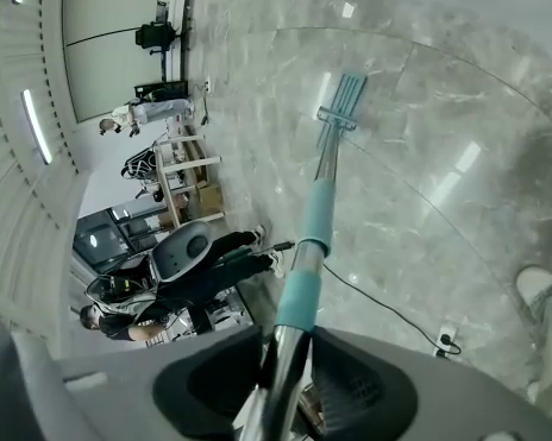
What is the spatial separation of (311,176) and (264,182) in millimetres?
510

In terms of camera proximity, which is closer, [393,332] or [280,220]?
[393,332]

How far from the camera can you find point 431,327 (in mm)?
457

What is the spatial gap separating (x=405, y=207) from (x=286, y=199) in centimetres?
72.2

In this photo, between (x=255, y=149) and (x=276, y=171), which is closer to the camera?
(x=276, y=171)

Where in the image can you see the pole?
(305, 246)

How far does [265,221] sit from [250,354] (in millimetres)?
1393

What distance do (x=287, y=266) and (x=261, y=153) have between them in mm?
871

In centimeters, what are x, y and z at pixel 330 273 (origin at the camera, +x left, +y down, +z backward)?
(-29.5, 29.0, -92.3)

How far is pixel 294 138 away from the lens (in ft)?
2.978

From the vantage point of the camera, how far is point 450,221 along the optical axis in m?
0.387

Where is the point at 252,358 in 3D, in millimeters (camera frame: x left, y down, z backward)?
(14, 79, -86)

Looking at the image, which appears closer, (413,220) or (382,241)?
(413,220)

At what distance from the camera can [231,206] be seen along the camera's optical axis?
7.340ft

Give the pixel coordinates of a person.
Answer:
(119,325)

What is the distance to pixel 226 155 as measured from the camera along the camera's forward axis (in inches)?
75.35

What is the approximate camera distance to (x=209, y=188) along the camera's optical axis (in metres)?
2.436

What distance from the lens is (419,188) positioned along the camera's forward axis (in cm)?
45.3

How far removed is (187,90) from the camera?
3.025m
